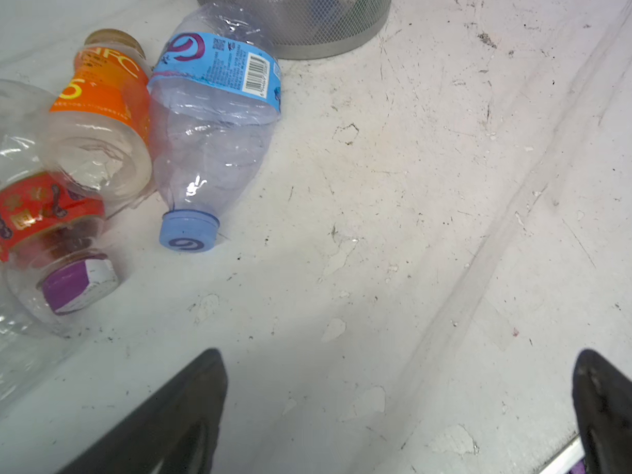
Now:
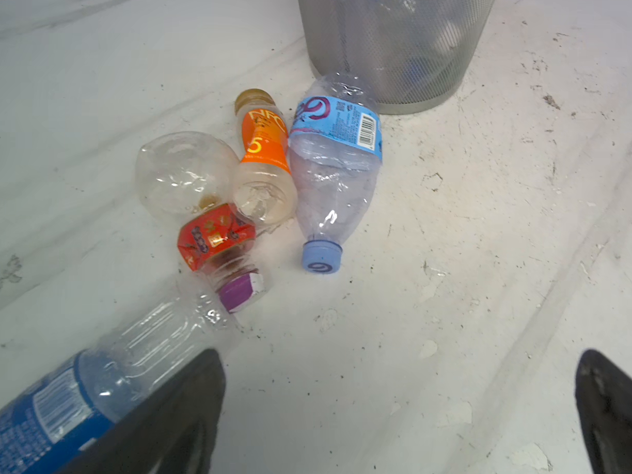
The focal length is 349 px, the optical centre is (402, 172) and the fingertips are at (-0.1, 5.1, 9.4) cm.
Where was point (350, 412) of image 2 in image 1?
[230, 418]
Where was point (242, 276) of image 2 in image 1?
[73, 264]
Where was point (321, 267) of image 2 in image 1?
[188, 243]
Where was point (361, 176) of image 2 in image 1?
[246, 129]
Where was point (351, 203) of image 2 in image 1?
[232, 162]
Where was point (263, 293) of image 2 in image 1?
[113, 283]
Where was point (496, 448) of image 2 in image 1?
[413, 437]
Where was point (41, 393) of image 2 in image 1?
out of view
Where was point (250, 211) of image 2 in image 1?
[86, 180]
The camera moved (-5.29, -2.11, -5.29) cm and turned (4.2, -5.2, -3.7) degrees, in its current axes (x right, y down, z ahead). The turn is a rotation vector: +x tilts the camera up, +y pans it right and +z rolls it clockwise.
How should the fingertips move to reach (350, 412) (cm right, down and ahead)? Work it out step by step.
Match in image 1: (230, 418)
Lens distortion: small
Corrected for the turn = (230, 418) rotated by (-4.2, 5.2, 3.7) degrees = (244, 436)
Disparity in x = 244 - 350 = -106 px
Pixels from centre = 244 - 402 = -158 px
Depth = (focal length · move right - pixels from centre · move ahead) / disparity = (349 · (-5.29) - (-158) · (-5.29)) / (-106) = (-1846.21 - 835.82) / (-106) = -2682.03 / (-106) = 25.3 cm
Right of the camera ≈ -3.8 cm
Down from the camera ≈ 16.3 cm
From the fingertips = (right, down, depth) - fingertips = (-3.8, 16.3, 25.3) - (-0.1, 5.1, 9.4) = (-3.7, 11.2, 15.9) cm
Between the fingers? no
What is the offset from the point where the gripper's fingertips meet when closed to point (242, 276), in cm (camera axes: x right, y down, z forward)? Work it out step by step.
Match in image 1: (73, 264)
Lens distortion: small
Corrected for the turn = (73, 264) rotated by (-4.2, 5.2, 3.7) degrees = (117, 264)
Disparity in x = 117 - 242 = -125 px
Pixels from centre = 117 - 402 = -285 px
Depth = (focal length · move right - pixels from centre · move ahead) / disparity = (349 · (-5.29) - (-285) · (-5.29)) / (-125) = (-1846.21 - 1507.65) / (-125) = -3353.86 / (-125) = 26.8 cm
Right of the camera ≈ -12.4 cm
Down from the camera ≈ 7.5 cm
From the fingertips = (right, down, depth) - fingertips = (-12.4, 7.5, 26.8) - (-0.1, 5.1, 9.4) = (-12.3, 2.4, 17.4) cm
Between the fingers? no
